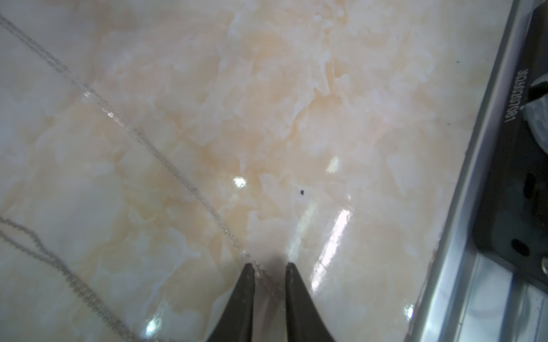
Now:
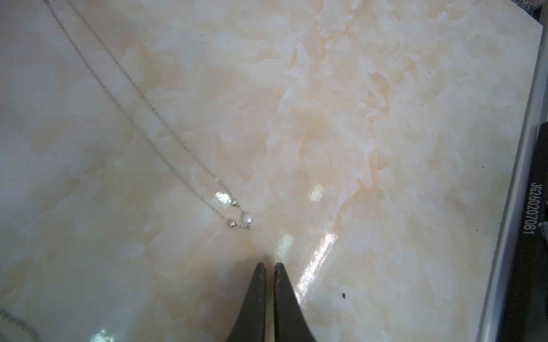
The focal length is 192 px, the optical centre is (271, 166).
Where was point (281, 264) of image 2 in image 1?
on the gripper
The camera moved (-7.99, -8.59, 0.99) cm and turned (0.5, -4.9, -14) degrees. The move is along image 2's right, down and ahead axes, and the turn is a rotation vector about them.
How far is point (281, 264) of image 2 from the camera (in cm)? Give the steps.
In image 1: it moves with the camera, so can't triangulate
Estimated depth ~ 9.1 cm
